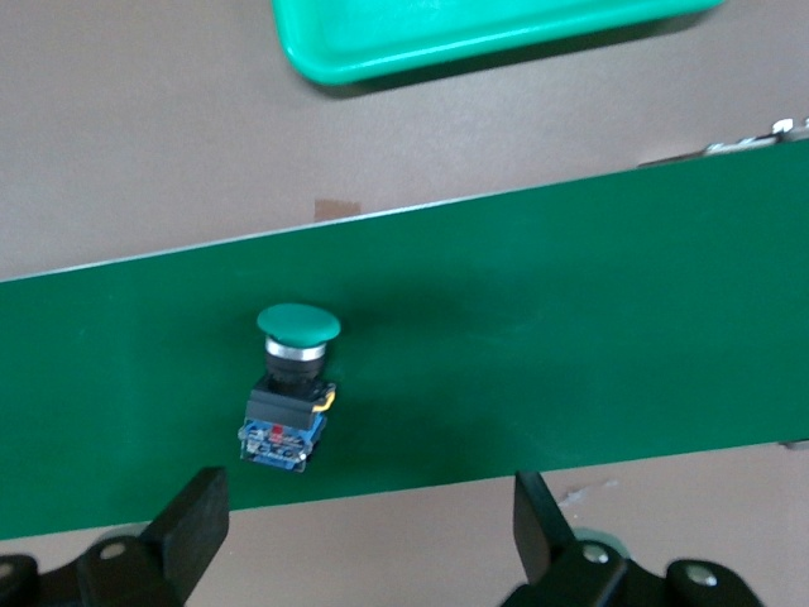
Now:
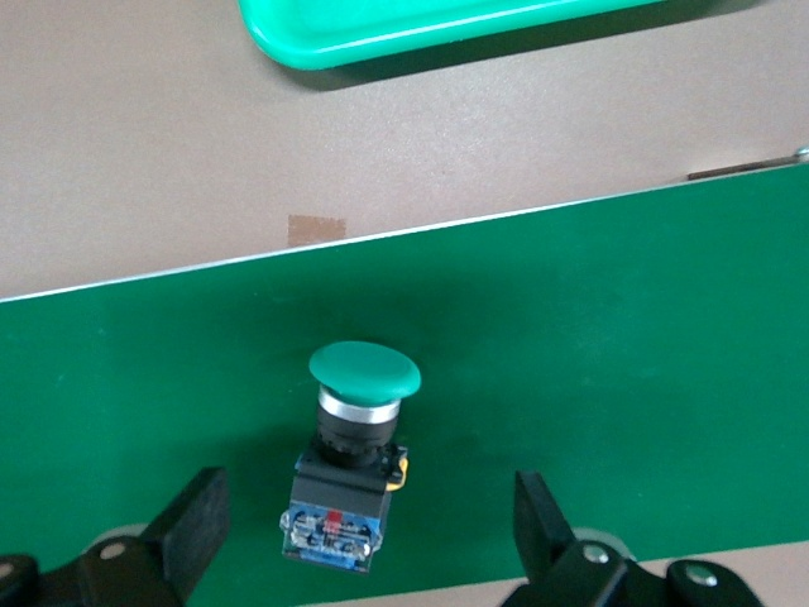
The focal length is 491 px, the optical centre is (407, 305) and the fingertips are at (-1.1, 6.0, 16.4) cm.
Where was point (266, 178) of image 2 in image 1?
[296, 170]
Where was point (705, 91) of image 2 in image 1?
[652, 97]
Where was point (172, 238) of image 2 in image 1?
[221, 218]
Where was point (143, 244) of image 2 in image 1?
[197, 223]
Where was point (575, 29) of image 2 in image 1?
[545, 49]
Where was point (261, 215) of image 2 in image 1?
[292, 199]
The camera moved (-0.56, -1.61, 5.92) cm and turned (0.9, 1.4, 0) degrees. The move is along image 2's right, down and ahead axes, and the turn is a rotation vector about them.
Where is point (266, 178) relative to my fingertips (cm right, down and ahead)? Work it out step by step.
Match in image 1: (296, 170)
Lens distortion: small
With the camera's turn undone = (296, 170) rotated by (-0.9, -1.4, 0) degrees = (284, 177)
Shift in x = 284 − 266 = 18 px
Pixels from centre = 284 − 407 = -123 px
Depth = (focal length × move right − pixels from centre × move ahead) ÷ shift = (491 × (-0.56) − (-123) × 5.92) ÷ 18 = (-274.96 − (-728.16)) ÷ 18 = 453.2 ÷ 18 = 25.2 cm
Right of the camera = (x − centre x) × depth ÷ focal length = (266 − 407) × 25.2 ÷ 491 = -7.2 cm
Down from the camera = (y − centre y) × depth ÷ focal length = (178 − 305) × 25.2 ÷ 491 = -6.5 cm
From the fingertips = (right, down, depth) − fingertips = (-7.2, -6.5, 25.2) − (-1.1, 6.0, 16.4) = (-6.1, -12.5, 8.8) cm
Would closing now pinch that exact spot? no
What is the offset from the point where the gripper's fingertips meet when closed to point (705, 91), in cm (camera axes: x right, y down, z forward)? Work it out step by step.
Match in image 1: (652, 97)
Lens distortion: small
With the camera's turn undone = (652, 97) rotated by (-0.9, -1.4, 0) degrees = (636, 108)
Shift in x = 636 − 705 = -69 px
Pixels from centre = 636 − 407 = 229 px
Depth = (focal length × move right − pixels from centre × move ahead) ÷ shift = (491 × (-0.56) − 229 × 5.92) ÷ (-69) = (-274.96 − 1355.68) ÷ (-69) = -1630.64 ÷ (-69) = 23.6 cm
Right of the camera ≈ 14.6 cm
Down from the camera ≈ -10.4 cm
From the fingertips = (right, down, depth) − fingertips = (14.6, -10.4, 23.6) − (-1.1, 6.0, 16.4) = (15.7, -16.4, 7.2) cm
Would closing now pinch that exact spot? no
